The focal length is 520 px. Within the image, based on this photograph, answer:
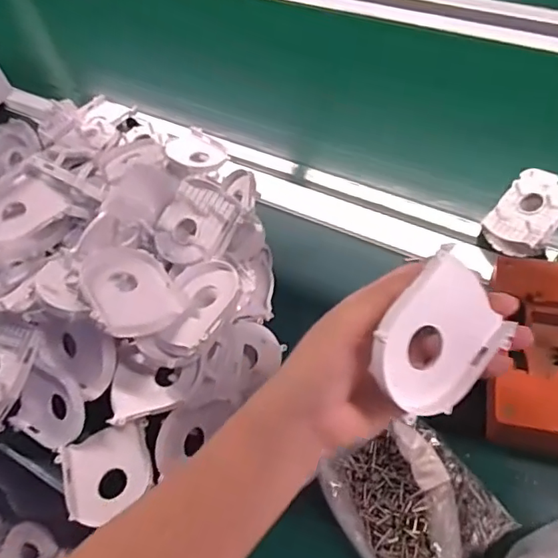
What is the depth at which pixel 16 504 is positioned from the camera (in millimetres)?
592

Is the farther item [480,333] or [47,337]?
[47,337]

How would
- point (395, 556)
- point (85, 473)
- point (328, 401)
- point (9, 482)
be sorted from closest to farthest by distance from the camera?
point (328, 401) → point (395, 556) → point (85, 473) → point (9, 482)

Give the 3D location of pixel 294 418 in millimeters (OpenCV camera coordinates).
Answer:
(9, 73, 278)

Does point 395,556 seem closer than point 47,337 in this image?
Yes

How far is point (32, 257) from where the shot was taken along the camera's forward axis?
1.667ft

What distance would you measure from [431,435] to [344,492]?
0.270 feet

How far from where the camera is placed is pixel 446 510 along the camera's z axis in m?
0.379

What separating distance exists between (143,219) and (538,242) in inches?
15.02

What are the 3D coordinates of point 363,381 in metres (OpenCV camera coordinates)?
(0.045, 0.053, 0.272)

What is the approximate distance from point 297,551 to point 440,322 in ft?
0.740

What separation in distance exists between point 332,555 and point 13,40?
1.388 meters

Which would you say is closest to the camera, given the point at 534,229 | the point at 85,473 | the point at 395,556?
the point at 395,556

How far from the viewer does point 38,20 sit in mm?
1295

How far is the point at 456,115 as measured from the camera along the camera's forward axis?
138.3cm

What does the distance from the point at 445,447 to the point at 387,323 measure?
0.709 ft

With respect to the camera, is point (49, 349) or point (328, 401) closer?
point (328, 401)

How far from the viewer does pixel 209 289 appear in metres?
0.448

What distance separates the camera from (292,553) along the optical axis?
0.390 m

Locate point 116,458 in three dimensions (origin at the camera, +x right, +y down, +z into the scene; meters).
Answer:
(-0.132, 0.147, 0.448)

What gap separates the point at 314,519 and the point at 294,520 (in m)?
0.015

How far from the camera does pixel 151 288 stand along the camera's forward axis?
43.9 centimetres

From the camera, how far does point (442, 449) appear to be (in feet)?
1.344
